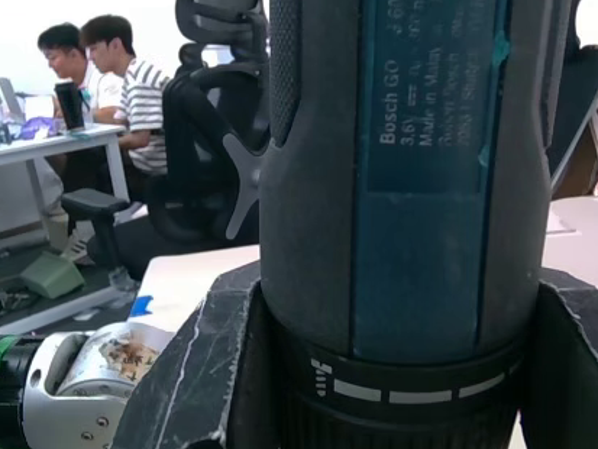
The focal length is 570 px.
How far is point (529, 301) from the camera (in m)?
0.072
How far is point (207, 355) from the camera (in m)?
0.064
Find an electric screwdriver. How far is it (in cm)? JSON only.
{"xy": [416, 42], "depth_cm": 5.9}
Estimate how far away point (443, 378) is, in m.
0.068
